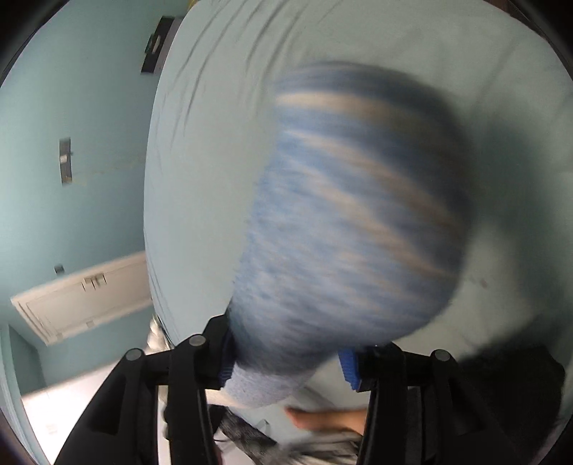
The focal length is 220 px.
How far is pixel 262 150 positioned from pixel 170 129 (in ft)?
1.40

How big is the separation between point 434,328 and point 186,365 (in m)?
0.30

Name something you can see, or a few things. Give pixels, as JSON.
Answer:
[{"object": "black garment", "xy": [519, 376]}, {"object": "white wall panel", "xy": [82, 297]}]

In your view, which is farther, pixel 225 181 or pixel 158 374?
pixel 225 181

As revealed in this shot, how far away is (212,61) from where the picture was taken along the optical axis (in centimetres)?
36.6

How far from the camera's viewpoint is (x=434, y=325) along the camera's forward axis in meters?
0.23

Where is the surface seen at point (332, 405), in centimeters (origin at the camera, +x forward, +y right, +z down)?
(40.2, 10.2, 37.9)

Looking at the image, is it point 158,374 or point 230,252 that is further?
point 230,252

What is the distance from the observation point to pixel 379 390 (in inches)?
2.13

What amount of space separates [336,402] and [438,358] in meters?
0.45

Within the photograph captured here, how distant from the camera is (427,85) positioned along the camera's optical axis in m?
0.16

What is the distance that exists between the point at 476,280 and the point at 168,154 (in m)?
0.78

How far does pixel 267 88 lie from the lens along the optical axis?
0.30 m

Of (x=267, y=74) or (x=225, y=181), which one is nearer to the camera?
(x=267, y=74)

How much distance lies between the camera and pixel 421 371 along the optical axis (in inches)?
2.45

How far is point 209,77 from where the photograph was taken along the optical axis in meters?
0.39

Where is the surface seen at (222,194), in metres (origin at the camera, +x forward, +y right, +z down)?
(0.445, -0.137, -0.101)

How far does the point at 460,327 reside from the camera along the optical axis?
8.20 inches
